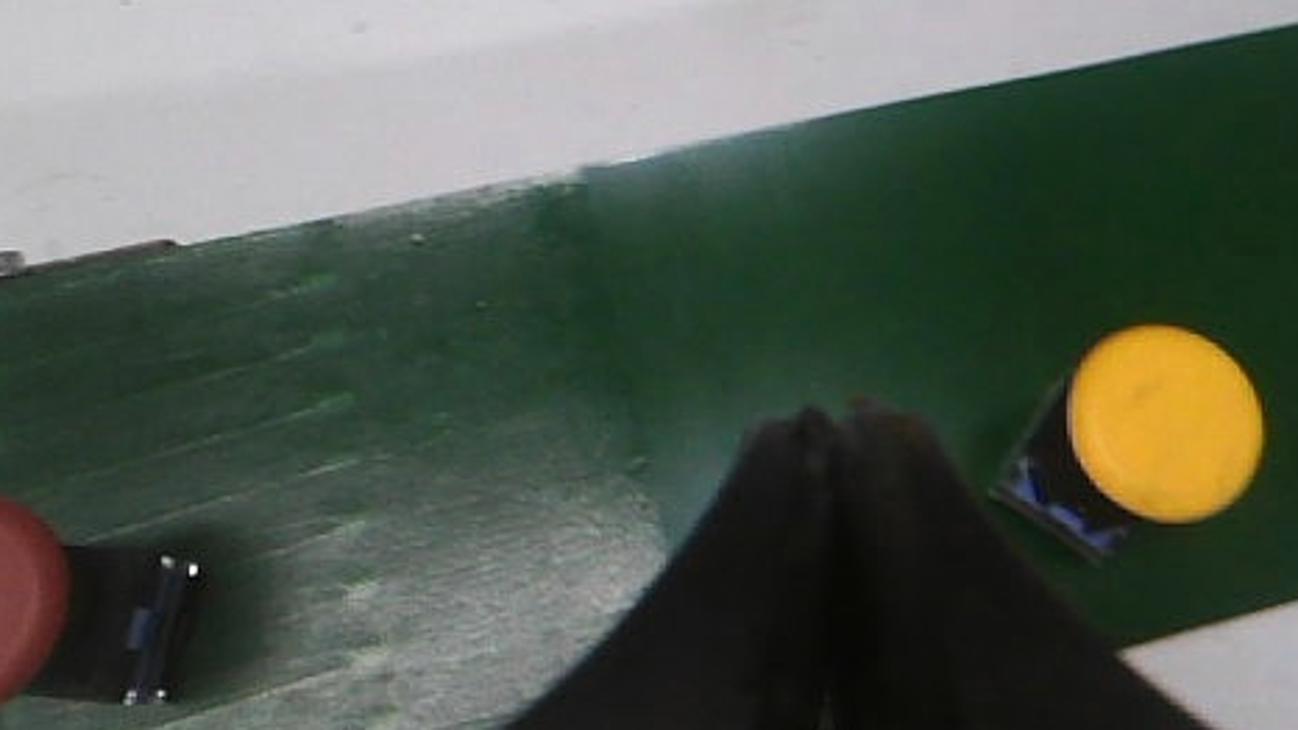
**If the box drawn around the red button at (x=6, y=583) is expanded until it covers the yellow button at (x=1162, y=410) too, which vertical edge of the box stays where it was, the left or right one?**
Left.

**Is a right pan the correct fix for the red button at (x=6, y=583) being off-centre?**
No.

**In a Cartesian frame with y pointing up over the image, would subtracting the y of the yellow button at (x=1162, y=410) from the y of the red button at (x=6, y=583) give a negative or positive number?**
Negative.

